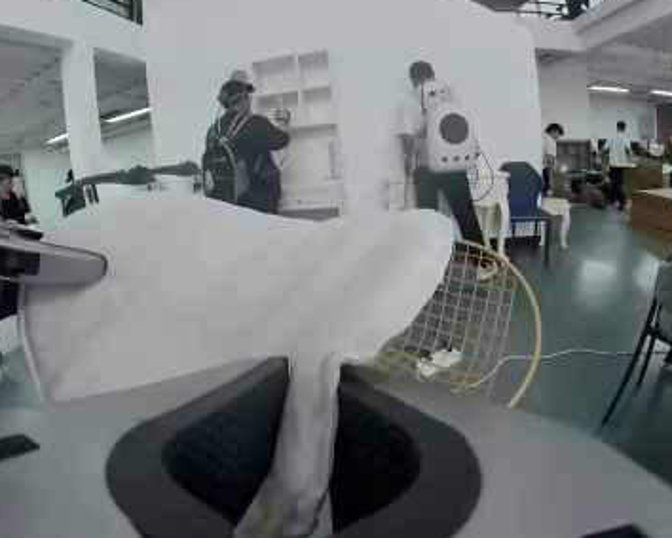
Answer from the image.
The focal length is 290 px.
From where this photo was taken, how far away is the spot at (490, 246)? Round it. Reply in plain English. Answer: The distance between the lens and the spot at (490, 246) is 261 cm.
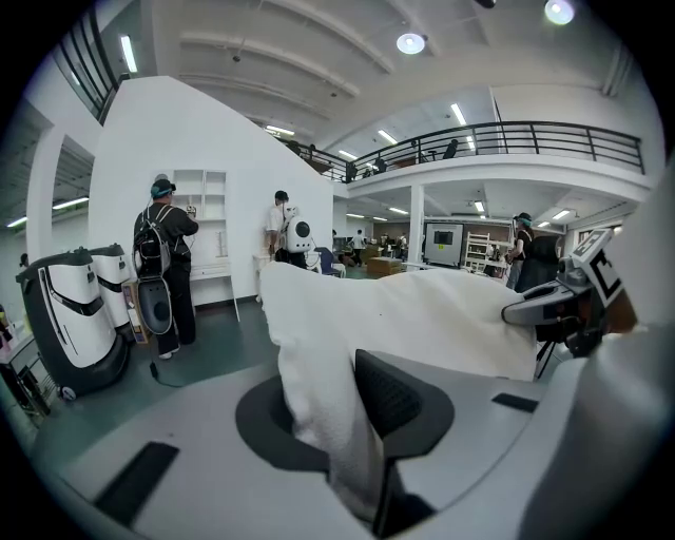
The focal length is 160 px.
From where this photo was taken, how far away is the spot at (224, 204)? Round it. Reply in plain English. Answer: The distance between the lens and the spot at (224, 204) is 181 cm.
